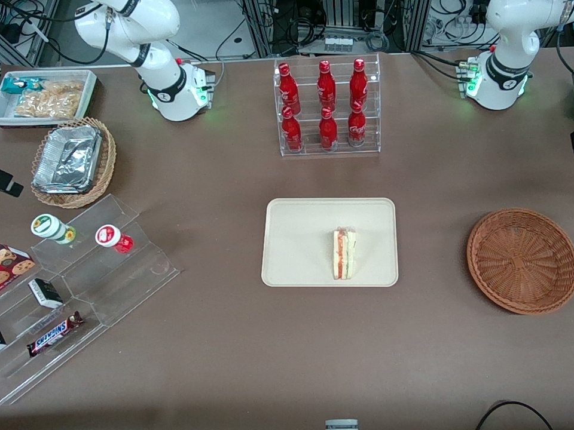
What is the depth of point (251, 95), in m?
1.34
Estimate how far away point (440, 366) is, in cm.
98.6
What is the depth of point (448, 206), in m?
1.15
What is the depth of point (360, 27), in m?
2.15
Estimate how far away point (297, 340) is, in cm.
102.3
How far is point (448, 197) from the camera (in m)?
1.16
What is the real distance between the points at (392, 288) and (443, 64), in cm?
79.1
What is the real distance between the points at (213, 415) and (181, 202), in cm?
60.0
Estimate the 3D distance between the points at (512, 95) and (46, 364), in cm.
152.6
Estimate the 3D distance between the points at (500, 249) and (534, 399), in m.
0.37
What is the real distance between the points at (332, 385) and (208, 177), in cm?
70.8
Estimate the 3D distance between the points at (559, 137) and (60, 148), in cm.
155.0
